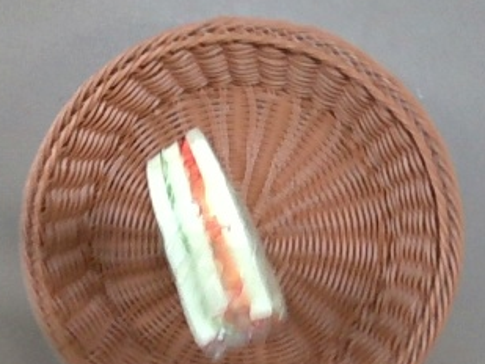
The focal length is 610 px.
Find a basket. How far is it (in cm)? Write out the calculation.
Position in the image: (333, 154)
Edge pixels: (22, 234), (460, 234)
Size in pixels = 460 - 22 = 438 px
Physical size ~ 28.9 cm
Depth = focal length * physical size / size in pixels = 610 * 28.9 / 438 = 40.2 cm
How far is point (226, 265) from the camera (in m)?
0.353
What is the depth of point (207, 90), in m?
0.426
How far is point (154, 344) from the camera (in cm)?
46.1
